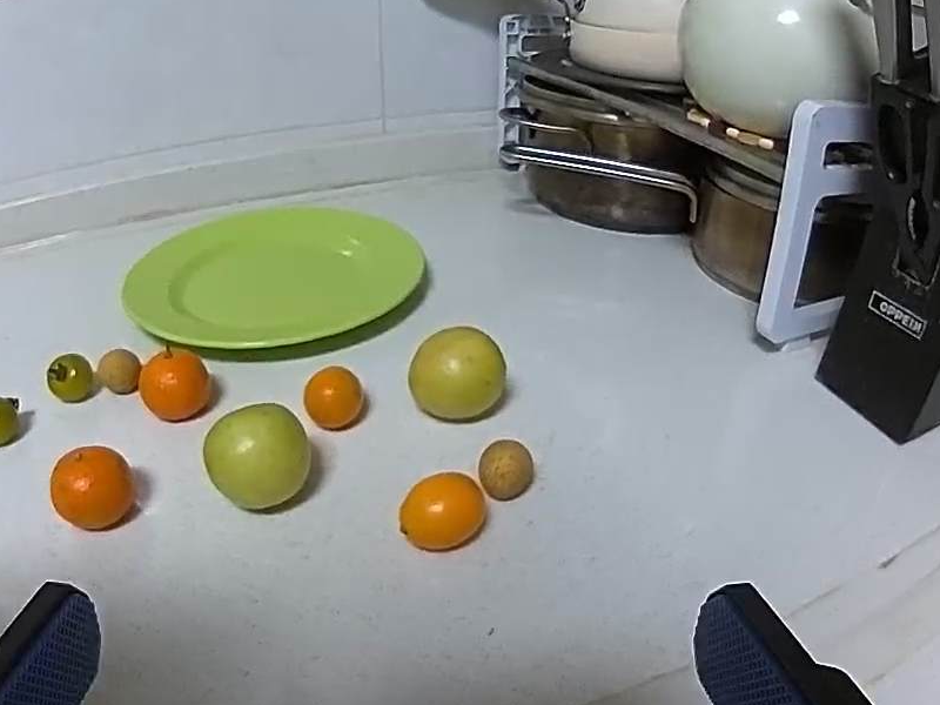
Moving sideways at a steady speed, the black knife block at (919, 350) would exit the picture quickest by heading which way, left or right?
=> Right.
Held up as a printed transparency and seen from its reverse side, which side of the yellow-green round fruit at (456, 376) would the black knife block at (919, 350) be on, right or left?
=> Left.
